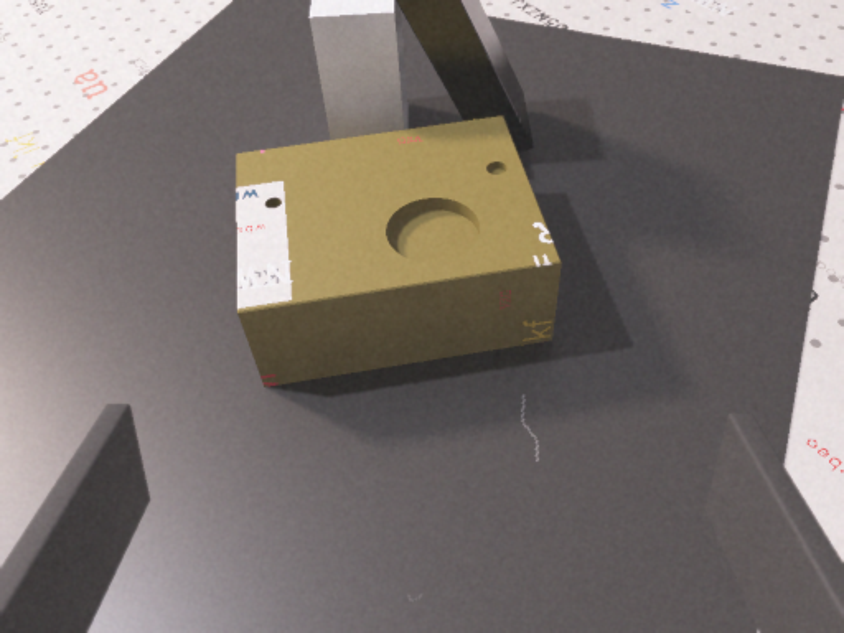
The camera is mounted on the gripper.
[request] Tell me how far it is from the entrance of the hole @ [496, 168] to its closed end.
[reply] about 0.003 meters
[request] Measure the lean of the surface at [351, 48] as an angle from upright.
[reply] about 0 deg
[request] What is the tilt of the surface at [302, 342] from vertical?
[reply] about 0 deg
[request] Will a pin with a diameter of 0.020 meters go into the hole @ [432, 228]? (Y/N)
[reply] Y
